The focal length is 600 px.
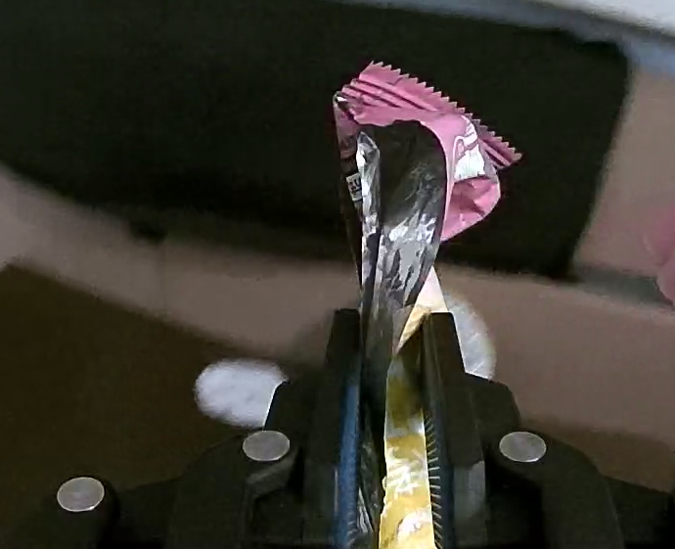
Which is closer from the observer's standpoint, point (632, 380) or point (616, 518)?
point (616, 518)

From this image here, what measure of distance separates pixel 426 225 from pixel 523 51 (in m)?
0.240

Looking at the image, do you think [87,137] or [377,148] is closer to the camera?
[377,148]

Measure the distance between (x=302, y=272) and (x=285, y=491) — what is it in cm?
34.6

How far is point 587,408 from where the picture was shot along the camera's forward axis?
0.422 m

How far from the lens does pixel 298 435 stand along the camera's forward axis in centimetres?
9.2

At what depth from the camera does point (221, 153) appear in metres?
0.370

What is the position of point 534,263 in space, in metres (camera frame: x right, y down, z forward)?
(0.125, -0.005, 0.370)

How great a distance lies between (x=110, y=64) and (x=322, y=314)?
0.231 metres

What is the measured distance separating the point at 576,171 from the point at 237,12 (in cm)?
22.4

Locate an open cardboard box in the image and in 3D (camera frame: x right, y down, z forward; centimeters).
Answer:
[582, 321], at (16.6, 3.6, 38.8)

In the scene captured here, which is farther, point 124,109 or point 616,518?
point 124,109

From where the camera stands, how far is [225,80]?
0.349 meters

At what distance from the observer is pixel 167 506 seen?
0.081m

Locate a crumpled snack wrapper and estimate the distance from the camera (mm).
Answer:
(408, 194), 113 mm

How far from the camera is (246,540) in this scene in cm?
7.1

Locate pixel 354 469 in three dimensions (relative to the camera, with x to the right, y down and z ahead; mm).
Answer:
(2, 29, 86)

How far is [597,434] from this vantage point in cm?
42.1

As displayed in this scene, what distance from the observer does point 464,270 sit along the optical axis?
39.5cm
